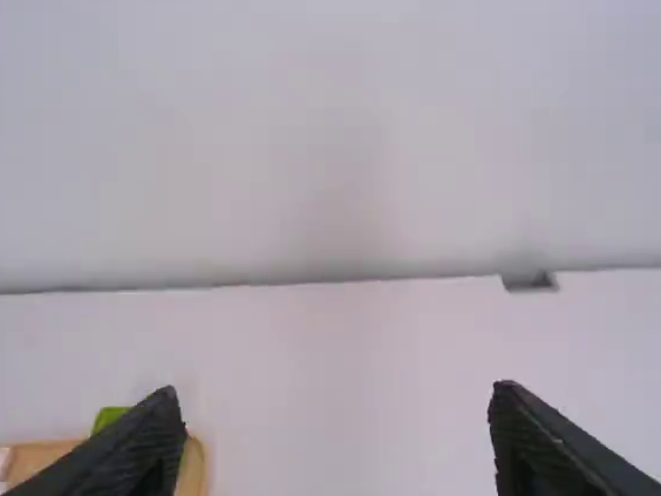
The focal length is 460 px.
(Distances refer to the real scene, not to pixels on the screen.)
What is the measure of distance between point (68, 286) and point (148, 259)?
0.124 meters

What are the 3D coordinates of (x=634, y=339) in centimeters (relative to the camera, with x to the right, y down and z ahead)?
(33.3, 10.0, 49.5)

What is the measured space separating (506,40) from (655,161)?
0.763 feet

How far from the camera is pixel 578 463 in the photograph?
0.061m

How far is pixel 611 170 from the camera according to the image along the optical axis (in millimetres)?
494

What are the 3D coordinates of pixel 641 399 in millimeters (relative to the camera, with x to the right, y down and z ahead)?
(305, 148, 443)

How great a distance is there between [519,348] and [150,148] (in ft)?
1.447

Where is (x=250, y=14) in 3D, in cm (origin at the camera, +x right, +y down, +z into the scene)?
(-6.7, -19.6, 38.0)

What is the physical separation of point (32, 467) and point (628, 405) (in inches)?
22.02

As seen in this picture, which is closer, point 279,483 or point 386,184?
point 279,483

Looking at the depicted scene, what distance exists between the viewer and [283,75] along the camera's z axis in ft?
1.368

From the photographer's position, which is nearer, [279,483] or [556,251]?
[279,483]

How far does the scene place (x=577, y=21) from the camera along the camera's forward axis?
391 mm

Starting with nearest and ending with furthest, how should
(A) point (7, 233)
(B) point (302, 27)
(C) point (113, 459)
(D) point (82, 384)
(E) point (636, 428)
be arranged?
(C) point (113, 459) < (B) point (302, 27) < (E) point (636, 428) < (D) point (82, 384) < (A) point (7, 233)

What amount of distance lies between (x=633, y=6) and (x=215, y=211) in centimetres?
44.5

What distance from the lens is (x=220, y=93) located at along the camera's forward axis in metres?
0.427

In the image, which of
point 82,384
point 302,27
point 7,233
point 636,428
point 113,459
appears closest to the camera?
point 113,459

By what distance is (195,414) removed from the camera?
1.462ft

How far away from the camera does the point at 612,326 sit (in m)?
0.508

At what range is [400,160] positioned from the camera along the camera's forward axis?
0.481m

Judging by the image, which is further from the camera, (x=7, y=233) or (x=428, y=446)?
(x=7, y=233)

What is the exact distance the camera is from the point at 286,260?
1.882 ft

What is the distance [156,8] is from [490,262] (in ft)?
1.511
